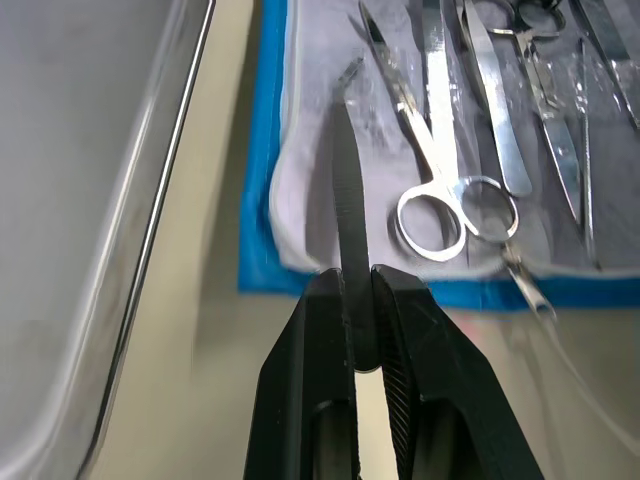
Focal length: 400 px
estimated depth of the slim dark tweezer-like instrument at pixel column 345, row 171 ... 0.110 metres
estimated depth of point column 289, row 22 ... 0.165 metres
point column 506, row 110 depth estimate ... 0.156 metres
